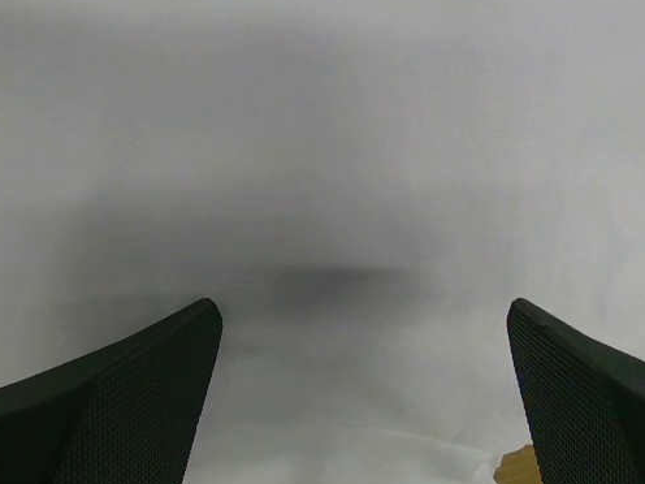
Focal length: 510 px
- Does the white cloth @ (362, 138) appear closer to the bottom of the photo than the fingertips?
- no
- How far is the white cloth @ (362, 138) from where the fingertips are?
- 2.0 inches
